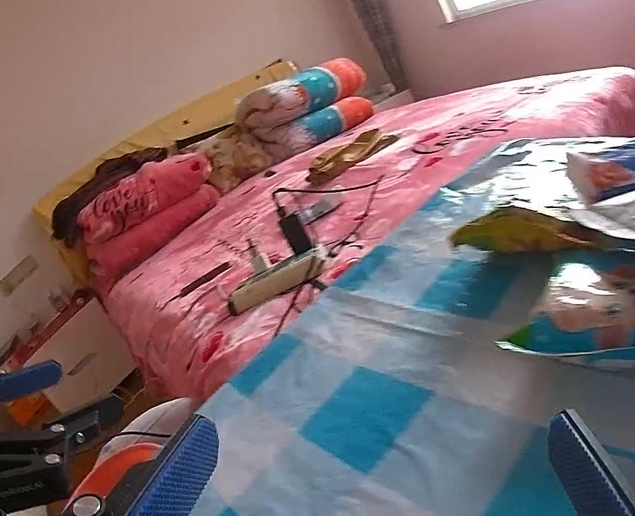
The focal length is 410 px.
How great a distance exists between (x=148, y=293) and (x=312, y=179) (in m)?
0.60

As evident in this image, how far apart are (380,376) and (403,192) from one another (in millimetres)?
623

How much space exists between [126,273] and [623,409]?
1.81 m

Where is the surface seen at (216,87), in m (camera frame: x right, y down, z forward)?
(-0.680, -1.106, 2.458)

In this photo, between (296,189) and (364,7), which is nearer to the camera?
(296,189)

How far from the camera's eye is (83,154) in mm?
2001

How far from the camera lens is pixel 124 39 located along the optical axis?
2072mm

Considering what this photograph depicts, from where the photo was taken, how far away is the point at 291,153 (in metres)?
2.08

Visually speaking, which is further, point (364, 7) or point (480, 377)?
point (364, 7)

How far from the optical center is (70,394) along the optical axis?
1.61 metres

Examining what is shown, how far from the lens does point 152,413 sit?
0.55m

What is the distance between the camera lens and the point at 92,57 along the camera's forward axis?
1.97 m

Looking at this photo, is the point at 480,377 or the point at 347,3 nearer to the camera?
the point at 480,377

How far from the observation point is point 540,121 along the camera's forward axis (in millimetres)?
803

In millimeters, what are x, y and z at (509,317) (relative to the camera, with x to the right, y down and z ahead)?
(107, 32, 211)

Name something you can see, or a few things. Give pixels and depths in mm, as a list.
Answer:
- yellow bag (517, 232): 223 mm
- blue snack bag (590, 322): 143 mm

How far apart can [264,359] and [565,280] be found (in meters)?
0.20

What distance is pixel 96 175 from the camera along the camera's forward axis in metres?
1.86
